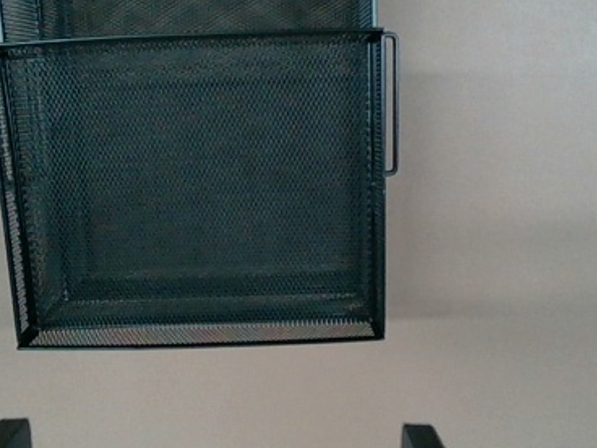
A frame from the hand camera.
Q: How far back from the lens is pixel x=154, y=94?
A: 52.1 cm.
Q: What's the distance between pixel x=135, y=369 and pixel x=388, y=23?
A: Estimated: 38.1 cm.
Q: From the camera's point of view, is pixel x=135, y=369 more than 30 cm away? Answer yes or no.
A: Yes
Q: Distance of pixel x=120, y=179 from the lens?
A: Estimated at 53.5 cm.
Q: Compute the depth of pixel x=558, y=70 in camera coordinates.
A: That's 53.5 cm.
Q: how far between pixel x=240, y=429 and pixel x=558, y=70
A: roughly 42.7 cm
